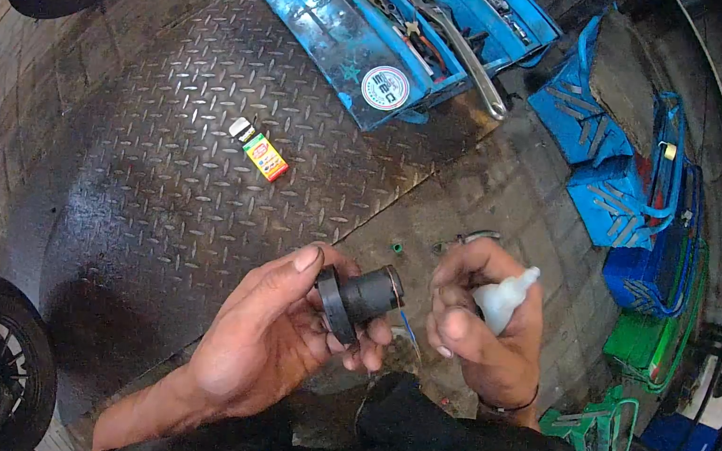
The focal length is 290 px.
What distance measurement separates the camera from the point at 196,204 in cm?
45.7

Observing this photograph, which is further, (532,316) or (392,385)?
(392,385)

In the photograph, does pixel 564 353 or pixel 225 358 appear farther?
pixel 564 353

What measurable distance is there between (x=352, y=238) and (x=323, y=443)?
0.416m

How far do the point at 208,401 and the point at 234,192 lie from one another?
1.285ft

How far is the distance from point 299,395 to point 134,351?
35.0 centimetres

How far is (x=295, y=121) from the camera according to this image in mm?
487

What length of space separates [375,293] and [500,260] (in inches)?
3.34

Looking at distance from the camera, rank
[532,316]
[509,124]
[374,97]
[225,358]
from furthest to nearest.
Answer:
[509,124] → [374,97] → [532,316] → [225,358]

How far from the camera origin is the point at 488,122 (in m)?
0.559

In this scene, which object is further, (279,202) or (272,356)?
(279,202)

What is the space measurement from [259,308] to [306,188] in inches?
14.46

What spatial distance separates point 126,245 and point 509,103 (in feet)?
2.882

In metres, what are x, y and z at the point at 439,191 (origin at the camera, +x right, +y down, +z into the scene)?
(0.149, -0.064, 0.539)

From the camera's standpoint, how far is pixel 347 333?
153 millimetres

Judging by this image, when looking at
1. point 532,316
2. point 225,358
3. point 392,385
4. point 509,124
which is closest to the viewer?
point 225,358

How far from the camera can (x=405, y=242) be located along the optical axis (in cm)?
52.0

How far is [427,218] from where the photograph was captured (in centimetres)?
53.2

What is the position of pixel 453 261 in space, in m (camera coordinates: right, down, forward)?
(0.054, 0.020, 0.163)

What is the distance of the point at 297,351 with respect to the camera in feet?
0.597

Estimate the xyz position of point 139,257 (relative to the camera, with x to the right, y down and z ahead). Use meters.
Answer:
(-0.415, 0.059, 0.431)

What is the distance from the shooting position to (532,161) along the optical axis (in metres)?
0.583

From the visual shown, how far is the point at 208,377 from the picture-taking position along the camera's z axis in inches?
5.27
